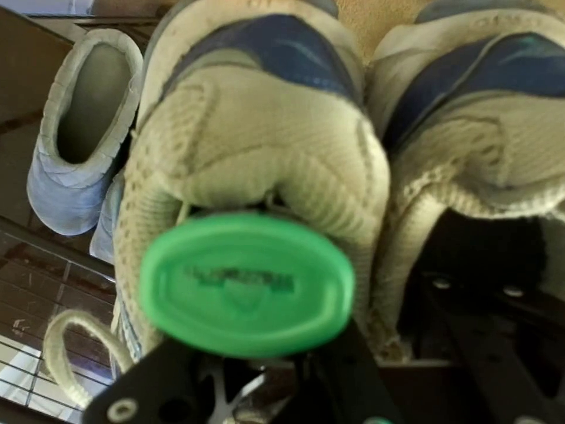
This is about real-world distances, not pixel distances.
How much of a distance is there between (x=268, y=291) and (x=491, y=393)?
4.6 centimetres

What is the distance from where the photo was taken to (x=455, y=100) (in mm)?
110

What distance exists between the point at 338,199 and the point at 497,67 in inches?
2.25

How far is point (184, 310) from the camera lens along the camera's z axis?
94 mm

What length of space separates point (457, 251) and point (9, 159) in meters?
0.601

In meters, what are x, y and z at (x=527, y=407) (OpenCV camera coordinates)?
(0.041, 0.033, 0.073)

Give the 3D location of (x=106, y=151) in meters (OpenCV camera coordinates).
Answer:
(-0.195, -0.067, 0.473)

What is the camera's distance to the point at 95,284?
25.00 inches

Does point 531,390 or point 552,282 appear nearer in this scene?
point 531,390

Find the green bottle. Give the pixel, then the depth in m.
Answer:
(247, 285), 0.093 m

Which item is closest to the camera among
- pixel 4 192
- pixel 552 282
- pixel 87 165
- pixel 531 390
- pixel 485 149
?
pixel 531 390

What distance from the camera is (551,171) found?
9.3 cm

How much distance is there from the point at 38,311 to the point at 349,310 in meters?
0.713

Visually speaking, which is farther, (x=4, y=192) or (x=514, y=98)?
(x=4, y=192)

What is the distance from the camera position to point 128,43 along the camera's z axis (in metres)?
0.458

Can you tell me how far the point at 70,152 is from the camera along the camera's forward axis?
0.491 metres

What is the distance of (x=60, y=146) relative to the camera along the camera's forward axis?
1.575ft

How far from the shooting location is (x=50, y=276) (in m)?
0.639
